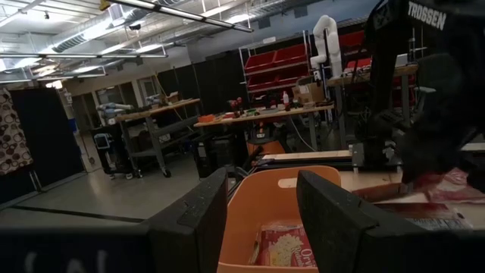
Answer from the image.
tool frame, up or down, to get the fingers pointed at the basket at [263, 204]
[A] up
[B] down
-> B
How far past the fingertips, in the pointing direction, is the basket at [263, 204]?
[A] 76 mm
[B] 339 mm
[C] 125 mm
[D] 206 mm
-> B
